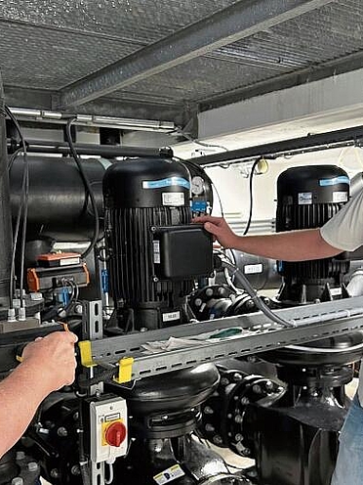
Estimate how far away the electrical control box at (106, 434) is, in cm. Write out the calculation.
Endpoints: (109, 398), (109, 462)
Real size ≈ 15.1 cm
Size in the image = 462 - 398 = 64 px
Focal length ≈ 540 px
Distance = focal length * real size / size in the image = 540 * 15.1 / 64 = 127.4 cm
